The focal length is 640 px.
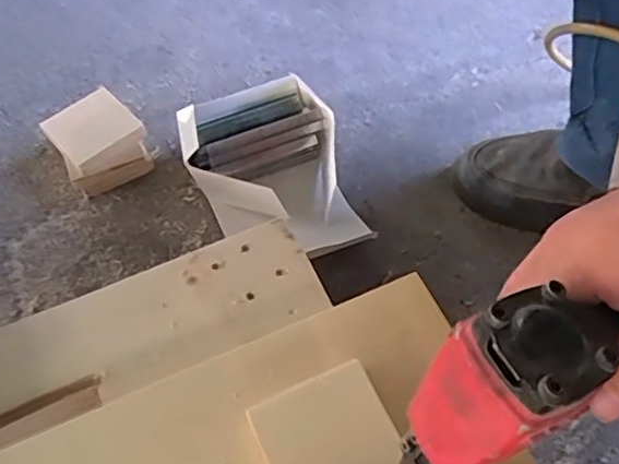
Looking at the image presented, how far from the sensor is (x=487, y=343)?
22.9 centimetres

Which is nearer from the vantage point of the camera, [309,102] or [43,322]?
[43,322]

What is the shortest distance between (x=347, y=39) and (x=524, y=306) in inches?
22.82

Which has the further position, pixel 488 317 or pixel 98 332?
pixel 98 332

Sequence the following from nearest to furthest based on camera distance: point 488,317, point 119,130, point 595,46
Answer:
point 488,317 < point 595,46 < point 119,130

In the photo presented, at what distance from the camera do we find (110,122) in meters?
0.624

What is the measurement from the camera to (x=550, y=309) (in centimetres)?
24.1

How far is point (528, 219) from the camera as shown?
0.570 m

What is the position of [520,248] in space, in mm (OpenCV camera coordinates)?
(193, 15, 578)

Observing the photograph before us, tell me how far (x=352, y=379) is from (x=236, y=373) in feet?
0.251

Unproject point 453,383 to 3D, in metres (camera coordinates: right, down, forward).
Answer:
(0.056, 0.059, 0.245)

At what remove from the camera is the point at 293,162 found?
0.645 m

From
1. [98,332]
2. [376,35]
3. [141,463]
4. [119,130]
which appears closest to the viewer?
[141,463]

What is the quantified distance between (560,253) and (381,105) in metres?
0.455

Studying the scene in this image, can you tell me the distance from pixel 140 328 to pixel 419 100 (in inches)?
16.20

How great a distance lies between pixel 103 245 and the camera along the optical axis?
0.602 meters

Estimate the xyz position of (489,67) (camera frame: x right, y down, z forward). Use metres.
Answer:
(0.205, -0.188, 0.722)

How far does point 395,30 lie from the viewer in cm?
76.1

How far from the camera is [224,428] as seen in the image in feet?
1.275

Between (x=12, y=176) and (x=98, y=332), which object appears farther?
(x=12, y=176)

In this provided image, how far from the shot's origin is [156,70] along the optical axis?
73.4 centimetres

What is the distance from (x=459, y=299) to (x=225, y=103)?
0.942 ft

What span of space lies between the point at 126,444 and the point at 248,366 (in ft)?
0.278
